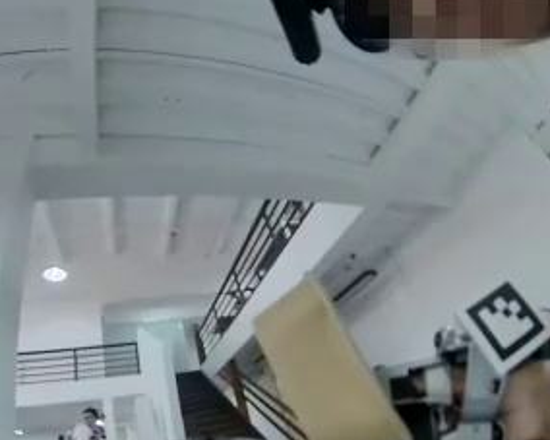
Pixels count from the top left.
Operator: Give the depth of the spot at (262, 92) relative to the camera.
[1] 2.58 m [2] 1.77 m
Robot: [2] 1.77 m
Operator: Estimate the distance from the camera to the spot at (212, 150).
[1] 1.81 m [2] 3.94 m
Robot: [1] 1.81 m
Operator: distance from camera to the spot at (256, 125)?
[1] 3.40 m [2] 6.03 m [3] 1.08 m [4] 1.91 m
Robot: [4] 1.91 m
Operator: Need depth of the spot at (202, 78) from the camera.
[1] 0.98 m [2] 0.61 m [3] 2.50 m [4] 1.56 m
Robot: [4] 1.56 m
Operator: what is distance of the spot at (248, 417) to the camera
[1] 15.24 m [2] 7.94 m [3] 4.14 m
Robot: [3] 4.14 m
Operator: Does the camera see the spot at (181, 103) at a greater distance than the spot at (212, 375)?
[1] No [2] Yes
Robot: [1] No
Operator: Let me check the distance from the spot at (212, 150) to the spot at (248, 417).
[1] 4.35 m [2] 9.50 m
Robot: [1] 4.35 m
